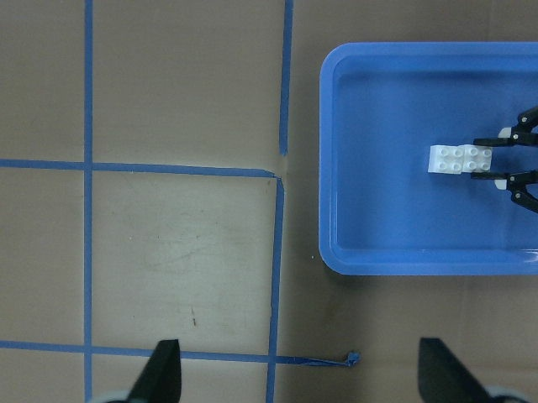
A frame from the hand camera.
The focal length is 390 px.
left-right and up-down from the gripper's centerline to the blocks at (461, 159) (cm) = right 20.6 and up 7.4
L/R of the tray at (387, 218) w.r.t. gripper = right
fingers to the tray at (387, 218) forward along the gripper's pointing direction (cm) = 32.6
TCP to the blocks at (461, 159) along tool axis (cm) = 30.5
